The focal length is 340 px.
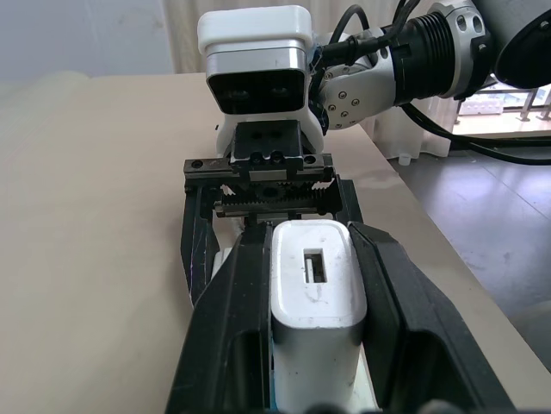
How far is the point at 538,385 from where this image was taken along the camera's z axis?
0.137m

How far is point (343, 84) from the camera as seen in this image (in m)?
0.237

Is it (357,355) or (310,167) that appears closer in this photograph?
(357,355)

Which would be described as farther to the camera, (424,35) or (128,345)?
(424,35)

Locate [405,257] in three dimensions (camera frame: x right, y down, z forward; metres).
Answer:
(0.029, 0.011, 0.075)

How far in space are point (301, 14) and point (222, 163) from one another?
0.262 ft

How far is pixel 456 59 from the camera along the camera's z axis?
23.1 cm

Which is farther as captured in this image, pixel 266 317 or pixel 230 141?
pixel 230 141

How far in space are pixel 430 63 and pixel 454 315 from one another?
223 mm

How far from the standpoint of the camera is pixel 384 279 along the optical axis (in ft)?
0.228

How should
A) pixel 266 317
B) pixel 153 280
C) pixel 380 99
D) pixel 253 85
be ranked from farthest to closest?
pixel 380 99 → pixel 153 280 → pixel 253 85 → pixel 266 317

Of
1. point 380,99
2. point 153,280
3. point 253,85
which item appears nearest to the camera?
point 253,85

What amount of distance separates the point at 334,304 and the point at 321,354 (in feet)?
0.040

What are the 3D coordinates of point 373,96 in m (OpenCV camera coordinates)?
(0.072, -0.083, 0.249)

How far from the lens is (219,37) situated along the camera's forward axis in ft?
0.442

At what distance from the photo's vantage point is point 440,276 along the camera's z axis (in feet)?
0.625

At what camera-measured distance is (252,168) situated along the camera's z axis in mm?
173

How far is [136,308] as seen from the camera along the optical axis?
0.566 ft

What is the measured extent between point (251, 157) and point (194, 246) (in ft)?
0.173

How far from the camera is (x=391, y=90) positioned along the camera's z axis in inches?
9.78

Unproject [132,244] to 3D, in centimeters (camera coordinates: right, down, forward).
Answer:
(-9.0, 2.2, 21.1)

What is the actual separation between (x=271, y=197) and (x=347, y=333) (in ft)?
0.419

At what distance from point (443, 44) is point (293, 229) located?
0.210m
